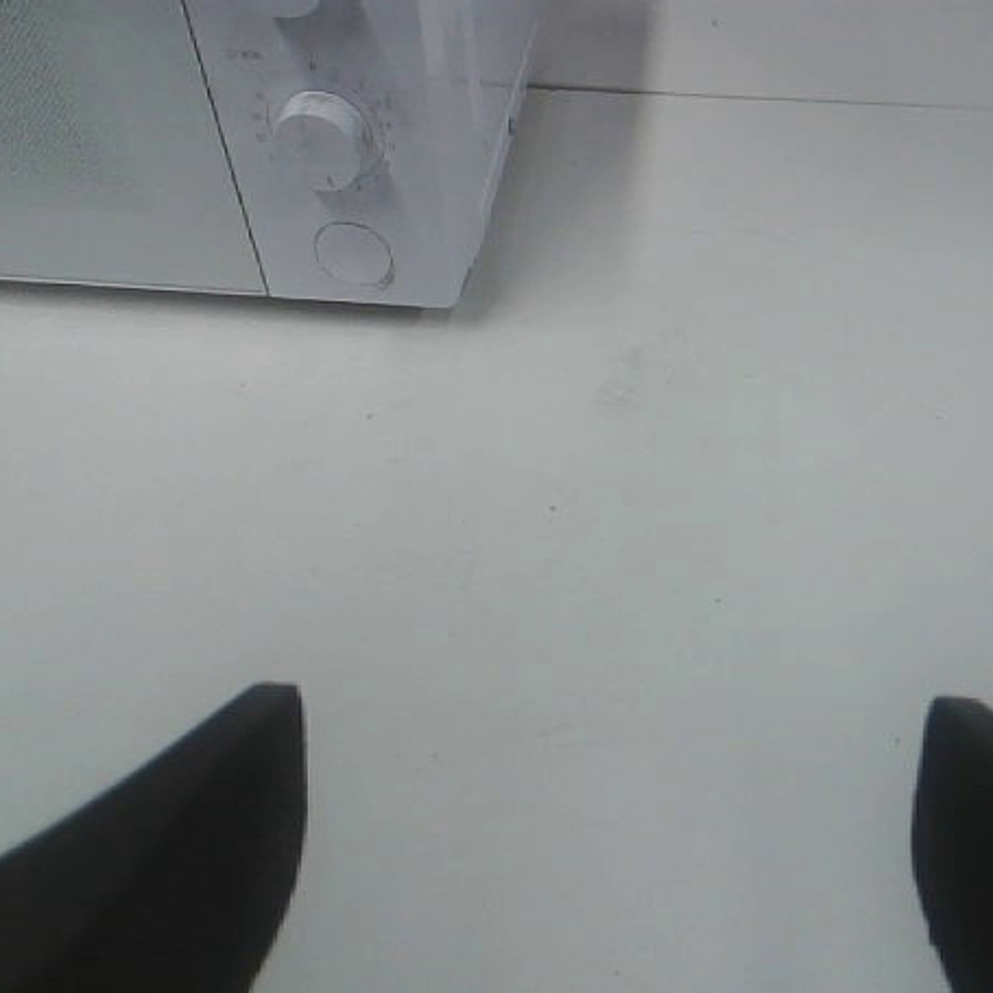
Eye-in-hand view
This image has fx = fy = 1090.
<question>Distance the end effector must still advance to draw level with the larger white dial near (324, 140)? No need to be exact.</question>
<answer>about 367 millimeters</answer>
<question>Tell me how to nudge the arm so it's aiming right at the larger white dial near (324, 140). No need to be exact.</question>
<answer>113 millimeters left, 44 millimeters up</answer>
